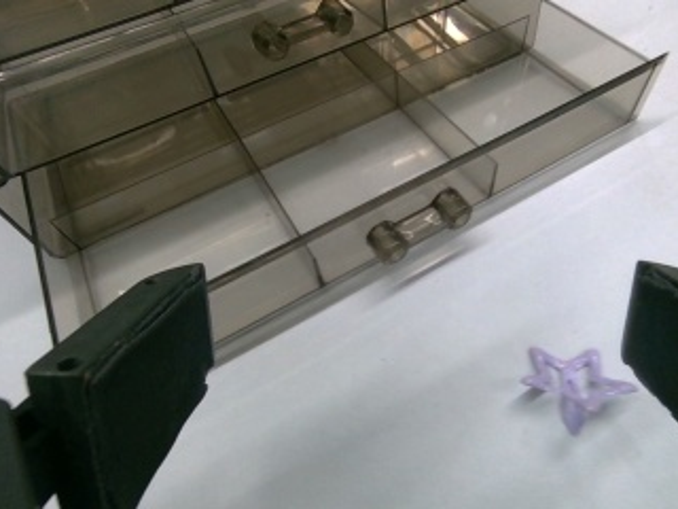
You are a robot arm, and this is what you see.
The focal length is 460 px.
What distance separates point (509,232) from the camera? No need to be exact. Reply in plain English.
From the viewpoint of this photo, point (509,232) is 16 centimeters away.
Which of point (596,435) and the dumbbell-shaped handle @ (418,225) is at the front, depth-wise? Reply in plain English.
The nearer to the camera, of point (596,435) and the dumbbell-shaped handle @ (418,225), is point (596,435).
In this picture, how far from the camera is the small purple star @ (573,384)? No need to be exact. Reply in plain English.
Measured from the camera, the small purple star @ (573,384) is 13 centimeters away.
